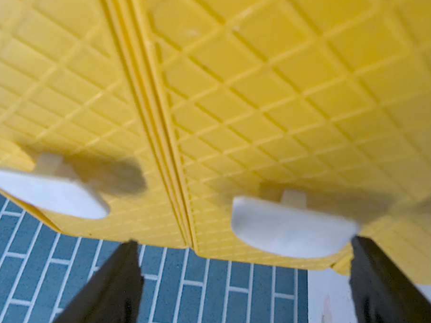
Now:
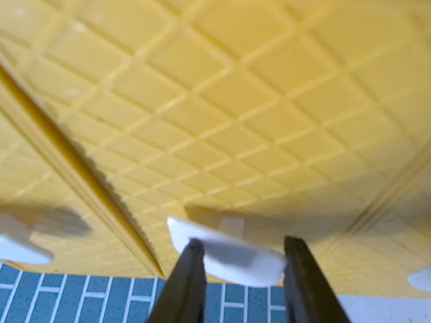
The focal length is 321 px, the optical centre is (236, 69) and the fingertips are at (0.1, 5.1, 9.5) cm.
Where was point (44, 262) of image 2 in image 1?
[98, 217]
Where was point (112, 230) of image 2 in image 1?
[168, 190]
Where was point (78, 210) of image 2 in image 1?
[143, 165]
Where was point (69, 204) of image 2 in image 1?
[137, 156]
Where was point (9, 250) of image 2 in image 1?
[73, 200]
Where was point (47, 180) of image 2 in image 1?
[128, 128]
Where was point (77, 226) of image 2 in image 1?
[133, 183]
